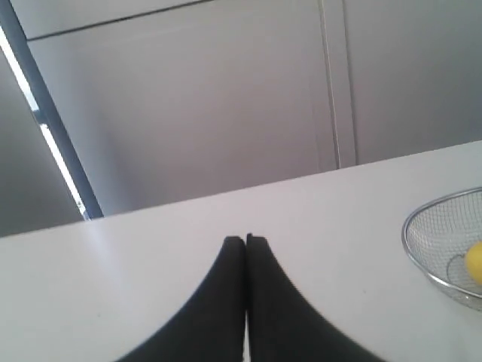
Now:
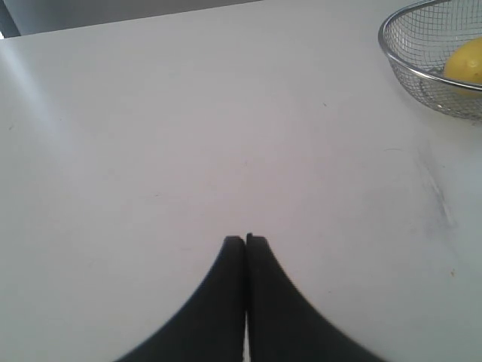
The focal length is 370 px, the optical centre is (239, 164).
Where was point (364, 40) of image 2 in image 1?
[391, 218]
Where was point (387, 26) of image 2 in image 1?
[407, 227]
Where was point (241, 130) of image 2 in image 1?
hidden
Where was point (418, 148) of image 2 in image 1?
[450, 343]
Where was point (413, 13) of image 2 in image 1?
[427, 207]
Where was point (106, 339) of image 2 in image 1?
out of view
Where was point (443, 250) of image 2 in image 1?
out of view
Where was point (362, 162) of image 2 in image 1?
out of view
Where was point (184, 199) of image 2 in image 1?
out of view
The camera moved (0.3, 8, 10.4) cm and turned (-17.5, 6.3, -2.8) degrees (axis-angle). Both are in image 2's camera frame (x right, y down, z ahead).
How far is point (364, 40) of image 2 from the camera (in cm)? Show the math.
Match in image 1: (391, 218)
Lens distortion: small
With the camera's turn undone = (391, 218) rotated by (17.5, -6.3, 2.8) degrees = (345, 110)
Parallax in y = 110 − 40 = 70 px
Pixels from centre = 110 − 164 = -54 px
Depth = (focal length × move down − pixels from centre × move ahead) / parallax = (370 × 8 − (-54) × 10.4) / 70 = (2960 − (-561.6)) / 70 = 3521.6 / 70 = 50.3 cm
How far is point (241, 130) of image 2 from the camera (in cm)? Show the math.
Match in image 1: hidden, so can't triangulate
Depth by eye ≈ 38.4 cm
